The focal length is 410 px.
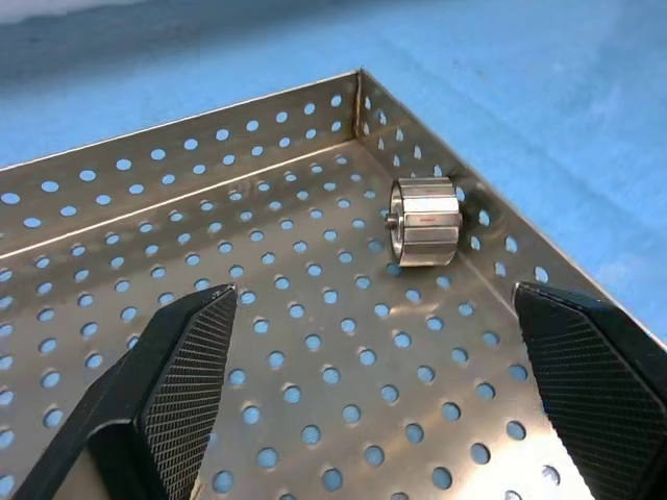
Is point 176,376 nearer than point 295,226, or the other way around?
point 176,376

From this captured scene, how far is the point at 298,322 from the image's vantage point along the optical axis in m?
0.176

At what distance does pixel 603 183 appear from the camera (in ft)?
0.772

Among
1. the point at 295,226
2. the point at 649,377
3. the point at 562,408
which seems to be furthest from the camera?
the point at 295,226

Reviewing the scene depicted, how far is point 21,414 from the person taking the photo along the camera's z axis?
0.149 metres

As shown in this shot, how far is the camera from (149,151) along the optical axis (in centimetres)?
19.3

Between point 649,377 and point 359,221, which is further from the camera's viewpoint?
point 359,221

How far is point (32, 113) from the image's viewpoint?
0.879 ft

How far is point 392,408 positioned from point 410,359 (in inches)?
0.84

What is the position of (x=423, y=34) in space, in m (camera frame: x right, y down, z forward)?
(0.082, -0.182, 0.347)

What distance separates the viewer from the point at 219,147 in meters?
0.209

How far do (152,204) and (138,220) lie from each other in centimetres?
1.1

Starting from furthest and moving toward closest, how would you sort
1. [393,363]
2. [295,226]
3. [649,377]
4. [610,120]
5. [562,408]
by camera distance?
[610,120] > [295,226] > [393,363] > [562,408] > [649,377]

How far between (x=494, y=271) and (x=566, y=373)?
0.109 meters

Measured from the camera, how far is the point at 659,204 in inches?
8.90

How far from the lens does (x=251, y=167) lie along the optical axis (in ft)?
0.745

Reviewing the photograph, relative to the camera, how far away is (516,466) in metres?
0.141

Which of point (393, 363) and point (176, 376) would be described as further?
point (393, 363)

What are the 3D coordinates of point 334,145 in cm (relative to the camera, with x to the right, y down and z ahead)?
(0.4, -6.2, 24.5)

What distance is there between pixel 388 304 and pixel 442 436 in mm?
57

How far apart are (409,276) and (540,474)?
90 mm

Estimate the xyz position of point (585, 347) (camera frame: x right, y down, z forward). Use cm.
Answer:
(4.7, 1.8, 7.5)

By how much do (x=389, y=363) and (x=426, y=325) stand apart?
0.024 m
